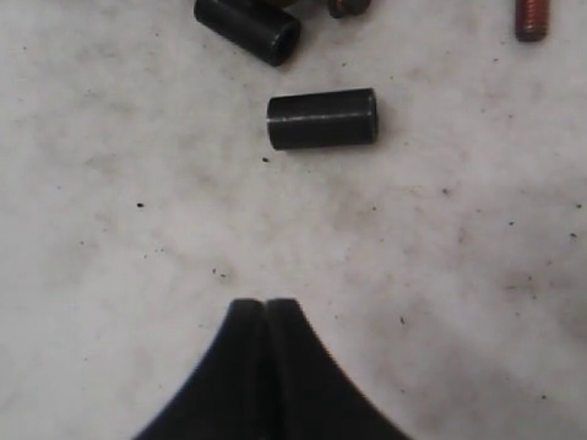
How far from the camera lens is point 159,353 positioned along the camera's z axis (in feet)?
0.685

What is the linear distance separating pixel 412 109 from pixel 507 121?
29 millimetres

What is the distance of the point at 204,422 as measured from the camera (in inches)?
2.99

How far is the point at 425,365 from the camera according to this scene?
191 mm

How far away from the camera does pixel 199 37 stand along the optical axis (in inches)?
8.35

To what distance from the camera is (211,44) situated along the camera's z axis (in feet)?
0.692

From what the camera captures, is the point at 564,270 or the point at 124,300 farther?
the point at 124,300

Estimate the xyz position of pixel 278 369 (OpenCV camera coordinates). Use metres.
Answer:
(-0.002, 0.022, 0.091)

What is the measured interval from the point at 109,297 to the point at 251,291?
5.3cm

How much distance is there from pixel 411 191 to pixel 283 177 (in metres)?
0.042

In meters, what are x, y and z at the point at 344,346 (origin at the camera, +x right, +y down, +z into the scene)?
(0.016, 0.040, 0.196)

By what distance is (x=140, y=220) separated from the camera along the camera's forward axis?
8.39 inches

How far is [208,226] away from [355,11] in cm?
8.8

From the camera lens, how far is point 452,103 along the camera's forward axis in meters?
0.193

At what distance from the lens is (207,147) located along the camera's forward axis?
20.9 cm

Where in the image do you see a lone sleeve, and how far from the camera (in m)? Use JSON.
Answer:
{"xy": [322, 119], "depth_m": 0.187}

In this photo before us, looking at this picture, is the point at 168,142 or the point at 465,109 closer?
the point at 465,109
